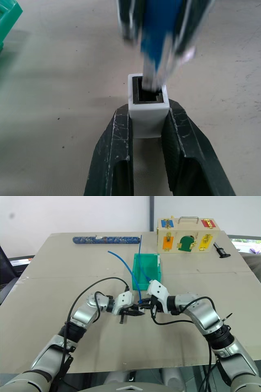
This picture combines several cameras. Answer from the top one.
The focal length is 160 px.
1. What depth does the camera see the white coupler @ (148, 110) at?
2.9 in
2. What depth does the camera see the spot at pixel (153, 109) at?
2.9 in
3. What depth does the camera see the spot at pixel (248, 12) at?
6.2 in
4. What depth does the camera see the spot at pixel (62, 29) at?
5.8 in
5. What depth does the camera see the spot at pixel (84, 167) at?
3.3 in
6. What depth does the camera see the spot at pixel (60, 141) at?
3.6 in
